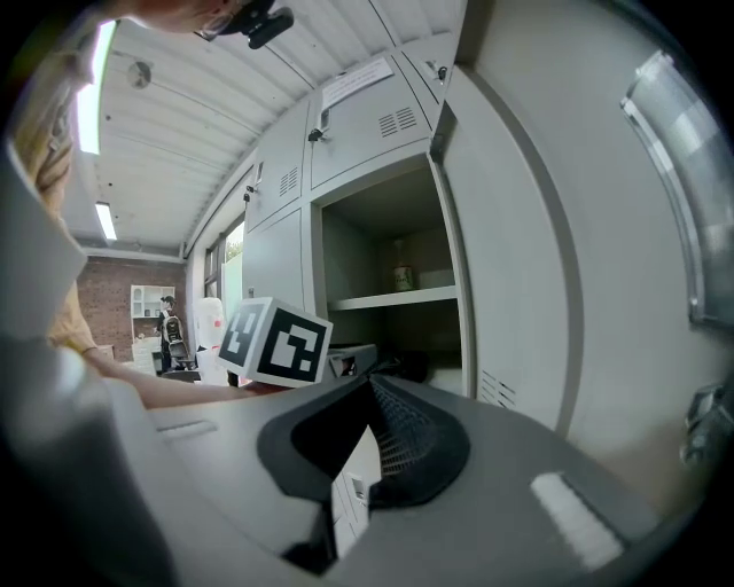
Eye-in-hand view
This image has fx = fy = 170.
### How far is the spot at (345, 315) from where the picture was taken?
38.9 cm

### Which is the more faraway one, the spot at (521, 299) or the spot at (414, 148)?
The spot at (414, 148)

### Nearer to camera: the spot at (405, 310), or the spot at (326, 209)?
The spot at (326, 209)

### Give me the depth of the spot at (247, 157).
127.3 cm

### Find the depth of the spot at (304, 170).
33.8 cm

